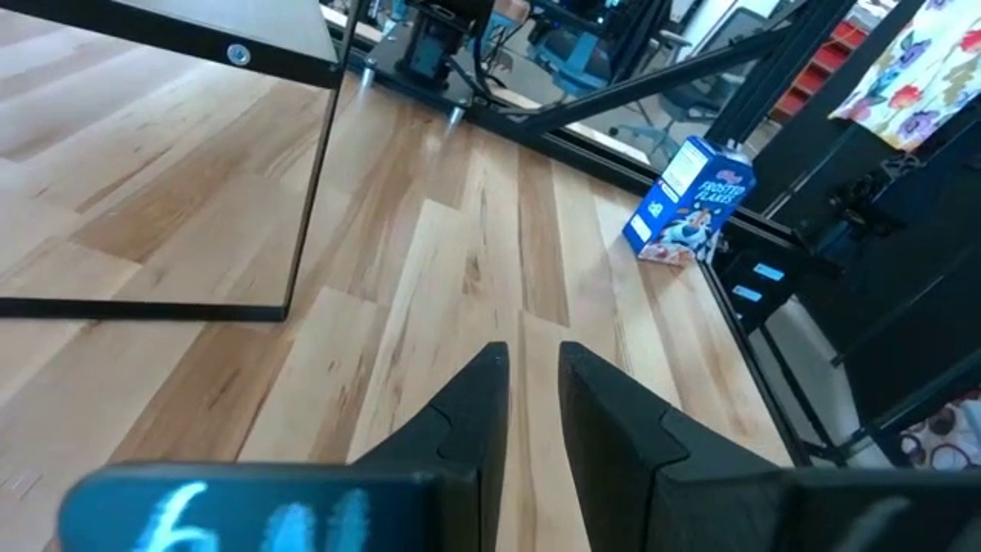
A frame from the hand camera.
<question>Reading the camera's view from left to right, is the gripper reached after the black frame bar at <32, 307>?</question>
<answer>yes</answer>
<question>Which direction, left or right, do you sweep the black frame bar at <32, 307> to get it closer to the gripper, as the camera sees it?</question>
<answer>right</answer>
